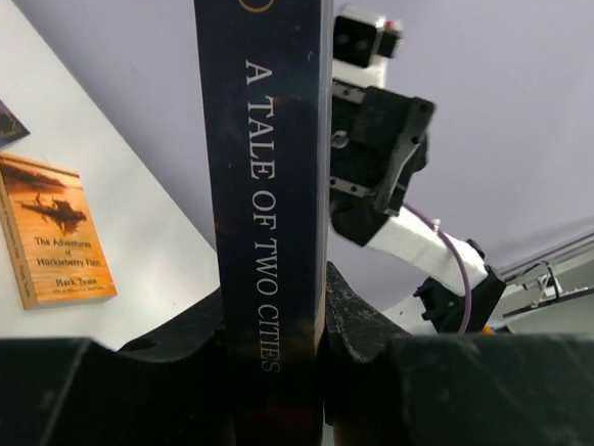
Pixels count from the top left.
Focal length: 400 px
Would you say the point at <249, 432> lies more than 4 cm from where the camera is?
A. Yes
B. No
A.
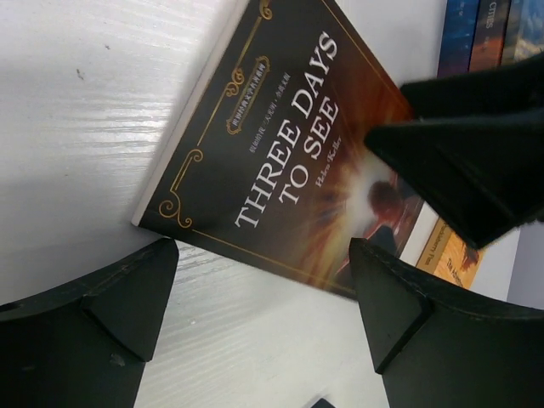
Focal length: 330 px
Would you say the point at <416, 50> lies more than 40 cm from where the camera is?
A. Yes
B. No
B.
